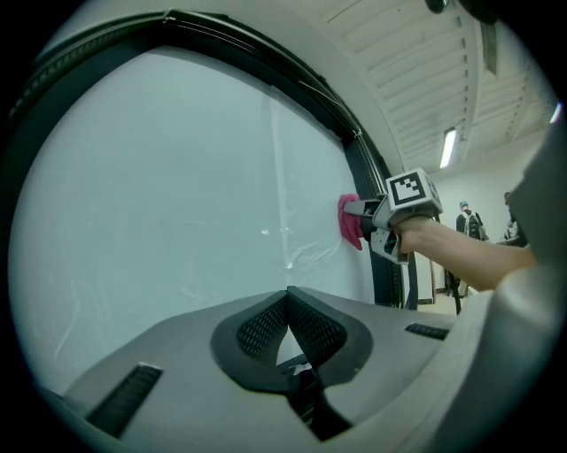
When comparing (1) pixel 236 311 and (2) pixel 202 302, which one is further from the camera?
(2) pixel 202 302

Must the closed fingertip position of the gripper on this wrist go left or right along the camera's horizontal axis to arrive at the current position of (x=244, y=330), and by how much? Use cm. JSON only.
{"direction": "left", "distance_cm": 3.0}

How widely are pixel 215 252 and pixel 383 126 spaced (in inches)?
87.66

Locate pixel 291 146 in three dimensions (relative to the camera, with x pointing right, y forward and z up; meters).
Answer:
(0.014, 0.290, 0.186)

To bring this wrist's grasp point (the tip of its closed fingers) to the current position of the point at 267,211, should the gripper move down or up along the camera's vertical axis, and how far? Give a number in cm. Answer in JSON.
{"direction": "up", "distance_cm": 7.3}

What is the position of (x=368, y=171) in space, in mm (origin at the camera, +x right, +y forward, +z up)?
(339, 469, 217)

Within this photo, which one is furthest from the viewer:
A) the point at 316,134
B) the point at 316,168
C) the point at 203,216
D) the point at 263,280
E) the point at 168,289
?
the point at 316,134

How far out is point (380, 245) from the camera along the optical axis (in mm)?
209

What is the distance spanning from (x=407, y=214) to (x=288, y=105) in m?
0.455

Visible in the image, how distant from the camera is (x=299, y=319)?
8.7 centimetres

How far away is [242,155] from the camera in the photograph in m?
0.197

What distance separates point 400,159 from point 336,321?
9.669ft

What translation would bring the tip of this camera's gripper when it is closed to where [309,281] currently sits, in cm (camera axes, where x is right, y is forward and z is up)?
(3.5, 11.1, -4.7)

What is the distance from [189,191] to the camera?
5.35 inches

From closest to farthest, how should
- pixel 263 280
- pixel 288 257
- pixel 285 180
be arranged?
1. pixel 263 280
2. pixel 288 257
3. pixel 285 180

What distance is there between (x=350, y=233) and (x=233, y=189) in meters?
0.269

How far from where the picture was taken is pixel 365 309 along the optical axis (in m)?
0.067

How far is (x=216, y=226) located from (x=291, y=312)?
124 mm

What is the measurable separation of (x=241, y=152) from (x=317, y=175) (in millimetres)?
204

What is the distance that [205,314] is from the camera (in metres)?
0.063

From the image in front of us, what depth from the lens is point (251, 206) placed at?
0.187m

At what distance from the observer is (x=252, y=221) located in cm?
18.3

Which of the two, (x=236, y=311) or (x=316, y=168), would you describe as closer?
(x=236, y=311)

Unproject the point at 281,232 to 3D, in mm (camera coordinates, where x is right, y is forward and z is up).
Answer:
(-6, 209, -12)

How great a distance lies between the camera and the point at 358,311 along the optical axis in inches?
2.57

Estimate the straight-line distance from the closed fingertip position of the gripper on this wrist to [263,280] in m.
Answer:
0.074

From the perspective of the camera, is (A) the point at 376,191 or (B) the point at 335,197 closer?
(B) the point at 335,197
